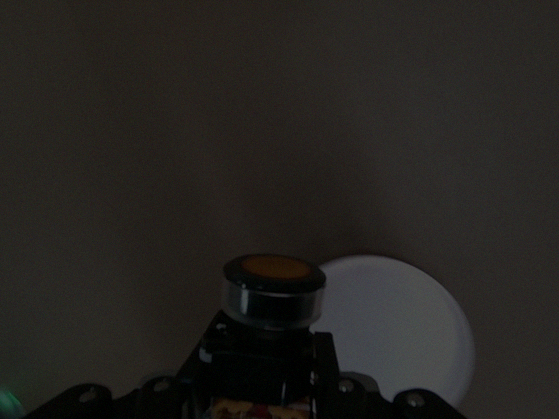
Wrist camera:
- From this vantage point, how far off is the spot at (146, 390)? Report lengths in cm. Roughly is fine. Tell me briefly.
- Roughly 12 cm.
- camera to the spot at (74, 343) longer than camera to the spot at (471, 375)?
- Yes.
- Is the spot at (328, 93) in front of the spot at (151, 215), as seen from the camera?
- Yes.
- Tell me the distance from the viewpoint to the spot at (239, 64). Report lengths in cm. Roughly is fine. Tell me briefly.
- Somewhere near 39 cm.
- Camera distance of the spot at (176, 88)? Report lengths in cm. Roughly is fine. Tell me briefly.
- 41 cm or so.
